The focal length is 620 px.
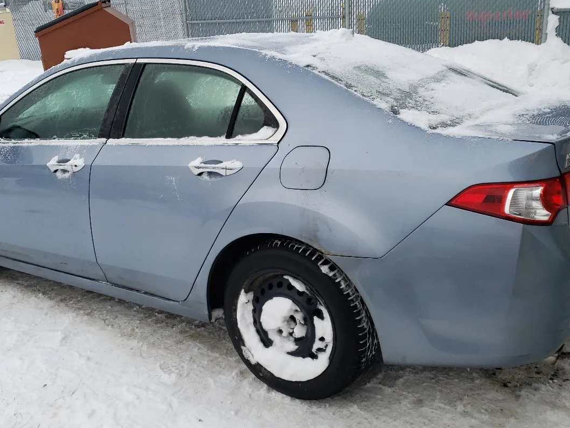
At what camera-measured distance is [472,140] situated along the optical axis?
2381 mm

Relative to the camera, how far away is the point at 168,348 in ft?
11.1

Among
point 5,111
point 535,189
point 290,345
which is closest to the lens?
point 535,189

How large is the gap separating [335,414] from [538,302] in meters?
1.01

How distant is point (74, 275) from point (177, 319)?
66cm

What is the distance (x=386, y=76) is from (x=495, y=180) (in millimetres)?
974

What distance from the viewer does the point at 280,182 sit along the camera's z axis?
2.65 meters

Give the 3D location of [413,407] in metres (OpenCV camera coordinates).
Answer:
(0.57, 0.86, 2.83)

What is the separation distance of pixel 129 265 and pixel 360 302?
4.27ft

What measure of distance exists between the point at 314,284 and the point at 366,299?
0.74ft

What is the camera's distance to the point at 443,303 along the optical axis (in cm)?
240

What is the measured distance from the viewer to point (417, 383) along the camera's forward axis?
3017 millimetres

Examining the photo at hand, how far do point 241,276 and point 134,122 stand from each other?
1.05 meters

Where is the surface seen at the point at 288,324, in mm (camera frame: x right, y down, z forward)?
(13, 489, 2778)

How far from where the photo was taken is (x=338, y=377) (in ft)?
8.76

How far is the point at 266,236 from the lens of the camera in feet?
9.08

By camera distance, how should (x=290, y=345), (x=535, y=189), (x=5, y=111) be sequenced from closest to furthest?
(x=535, y=189)
(x=290, y=345)
(x=5, y=111)

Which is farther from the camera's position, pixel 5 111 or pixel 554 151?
pixel 5 111

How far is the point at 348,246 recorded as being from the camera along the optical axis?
8.19 ft

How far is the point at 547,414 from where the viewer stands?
2722 mm

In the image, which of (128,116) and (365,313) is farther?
(128,116)

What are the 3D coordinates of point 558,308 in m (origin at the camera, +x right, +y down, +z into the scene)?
(1.01, 0.35, 2.36)

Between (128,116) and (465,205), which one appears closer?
(465,205)
